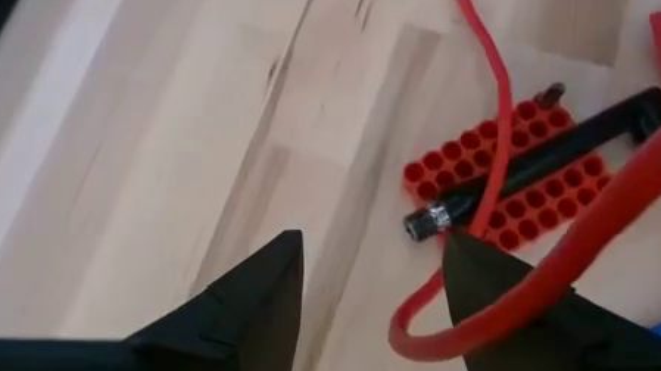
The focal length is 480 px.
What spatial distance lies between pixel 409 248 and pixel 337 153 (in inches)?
1.86

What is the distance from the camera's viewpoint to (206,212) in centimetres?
19.5

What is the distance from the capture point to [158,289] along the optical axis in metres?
0.191

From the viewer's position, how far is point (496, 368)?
0.081 meters

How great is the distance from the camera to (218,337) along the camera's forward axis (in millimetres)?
60

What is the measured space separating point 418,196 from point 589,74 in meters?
0.089

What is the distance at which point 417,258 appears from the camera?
0.600ft

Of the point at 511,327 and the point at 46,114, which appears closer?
the point at 511,327

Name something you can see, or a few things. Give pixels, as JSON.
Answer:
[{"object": "red wire", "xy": [586, 237]}]

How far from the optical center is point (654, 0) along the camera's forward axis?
0.642ft

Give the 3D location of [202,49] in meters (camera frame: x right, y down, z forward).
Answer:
(-0.058, -0.062, 0.212)

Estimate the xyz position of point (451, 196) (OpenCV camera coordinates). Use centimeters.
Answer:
(4.2, 0.4, 16.6)

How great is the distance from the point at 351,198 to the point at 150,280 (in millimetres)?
87

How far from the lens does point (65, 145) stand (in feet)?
0.685

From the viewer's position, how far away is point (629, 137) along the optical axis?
183 mm

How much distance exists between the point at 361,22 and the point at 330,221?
3.48 inches

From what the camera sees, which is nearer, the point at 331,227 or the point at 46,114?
the point at 331,227

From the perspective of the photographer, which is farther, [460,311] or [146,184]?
[146,184]
